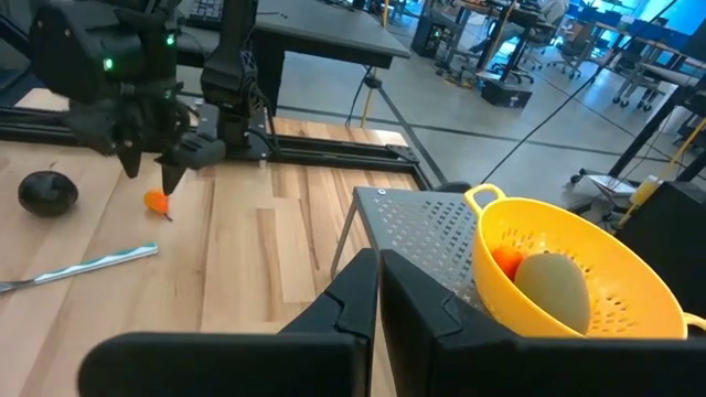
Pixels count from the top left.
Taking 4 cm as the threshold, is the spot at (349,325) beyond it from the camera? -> yes
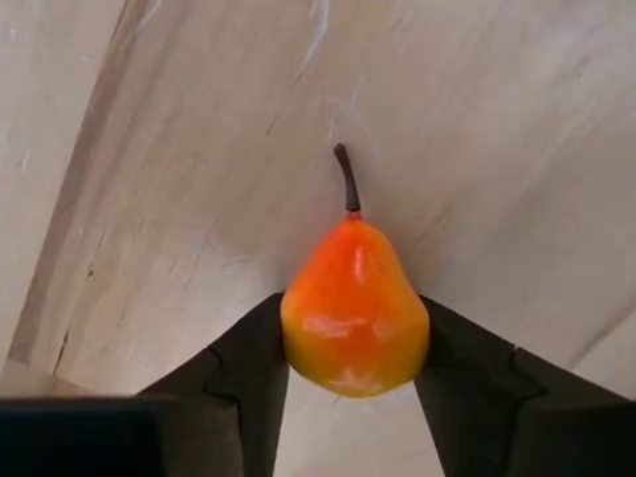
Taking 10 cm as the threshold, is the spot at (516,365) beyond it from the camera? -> no
